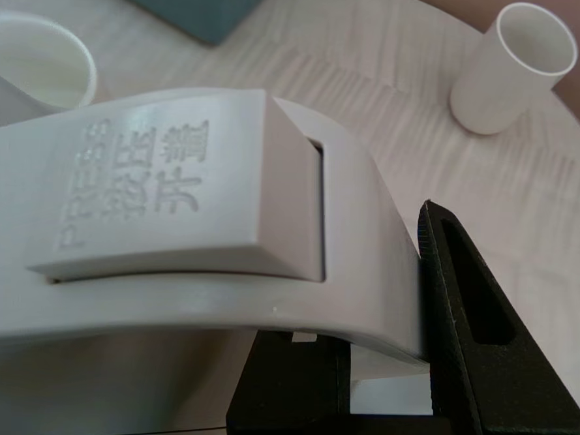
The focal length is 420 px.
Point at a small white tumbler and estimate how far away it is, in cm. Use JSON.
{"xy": [515, 65], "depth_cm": 34.1}
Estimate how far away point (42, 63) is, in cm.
27.6
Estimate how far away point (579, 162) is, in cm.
44.4
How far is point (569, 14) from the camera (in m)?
0.461
